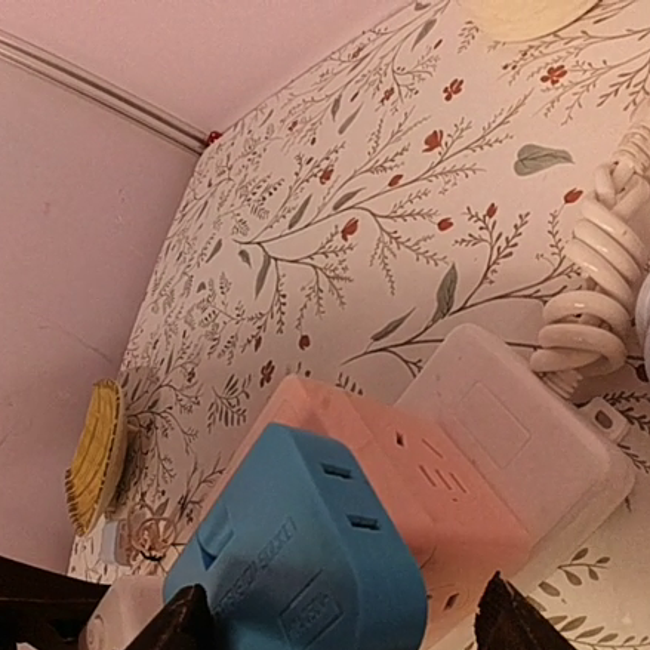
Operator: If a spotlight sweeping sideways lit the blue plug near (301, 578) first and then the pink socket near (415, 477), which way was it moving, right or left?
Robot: right
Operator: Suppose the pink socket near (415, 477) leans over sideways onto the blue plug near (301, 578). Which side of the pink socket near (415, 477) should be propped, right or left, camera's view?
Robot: left
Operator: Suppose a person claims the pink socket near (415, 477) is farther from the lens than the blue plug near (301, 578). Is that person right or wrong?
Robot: right
